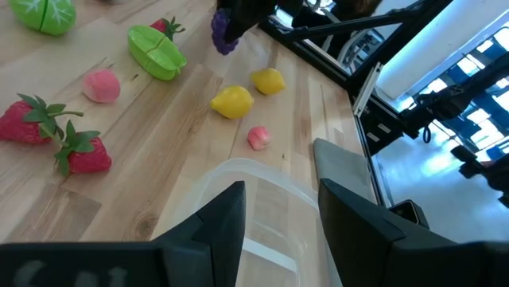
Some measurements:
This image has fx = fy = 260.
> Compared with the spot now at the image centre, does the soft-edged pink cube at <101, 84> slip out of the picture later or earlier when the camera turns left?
later
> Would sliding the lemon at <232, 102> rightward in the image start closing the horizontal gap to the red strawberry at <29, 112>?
no
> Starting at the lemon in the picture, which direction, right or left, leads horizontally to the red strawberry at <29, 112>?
left
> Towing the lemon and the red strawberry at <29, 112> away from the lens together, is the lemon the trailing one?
no
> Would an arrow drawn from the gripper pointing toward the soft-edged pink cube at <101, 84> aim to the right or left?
left
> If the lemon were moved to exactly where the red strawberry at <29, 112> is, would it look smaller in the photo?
no
